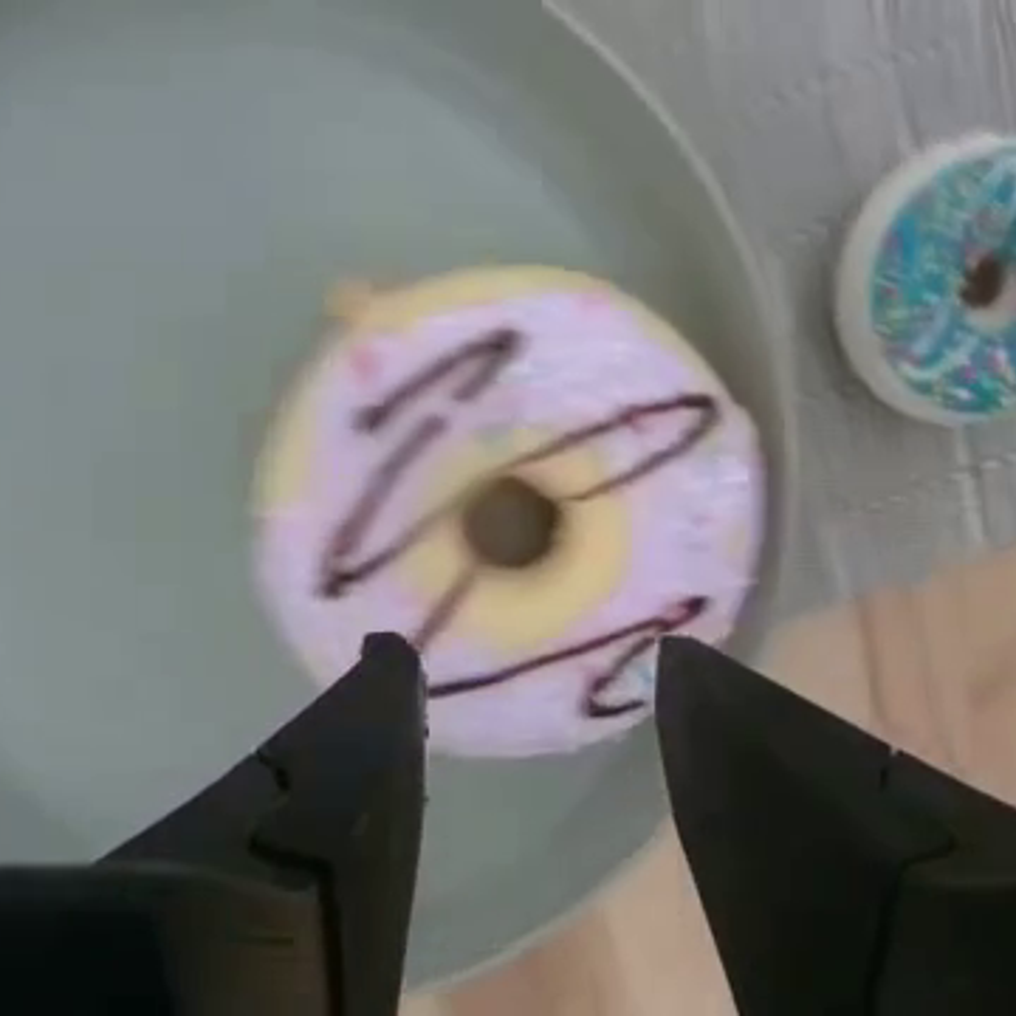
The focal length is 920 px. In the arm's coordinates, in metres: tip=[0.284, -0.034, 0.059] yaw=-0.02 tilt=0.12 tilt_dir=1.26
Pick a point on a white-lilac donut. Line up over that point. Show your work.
White-lilac donut: at (509, 523)
Spot straight below the gripper: (515, 577)
Offset right in the picture ≈ -0.001 m
Offset up in the picture ≈ 0.008 m
Picture right, in the arm's axes = (cos(yaw), sin(yaw)) = (cos(-0.02), sin(-0.02)) = (1.000, -0.020)
Picture up, in the arm's axes = (-sin(yaw), cos(yaw)) = (0.020, 1.000)
Move = offset right · picture right + offset up · picture up = -0.001 · (1.000, -0.020) + 0.008 · (0.020, 1.000) = (-0.001, 0.008) m
Target = tip + move = (0.284, -0.034) + (-0.001, 0.008) = (0.283, -0.026) m
Length of the move = √((-0.001)² + 0.008²) = 0.008 m
Lined up before the move (within 0.02 m)? 0.008 < 0.02, so yes
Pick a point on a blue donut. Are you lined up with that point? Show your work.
Blue donut: at (983, 275)
Spot straight below the gripper: (515, 577)
Offset right in the picture ≈ 0.082 m
Offset up in the picture ≈ 0.047 m
Picture right, in the arm's axes = (cos(yaw), sin(yaw)) = (cos(-0.02), sin(-0.02)) = (1.000, -0.020)
Picture up, in the arm's axes = (-sin(yaw), cos(yaw)) = (0.020, 1.000)
Move = offset right · picture right + offset up · picture up = 0.082 · (1.000, -0.020) + 0.047 · (0.020, 1.000) = (0.083, 0.045) m
Target = tip + move = (0.284, -0.034) + (0.083, 0.045) = (0.367, 0.011) m
Length of the move = √(0.083² + 0.045²) = 0.094 m
Lined up (within 0.02 m)? 0.094 ≥ 0.02, so no
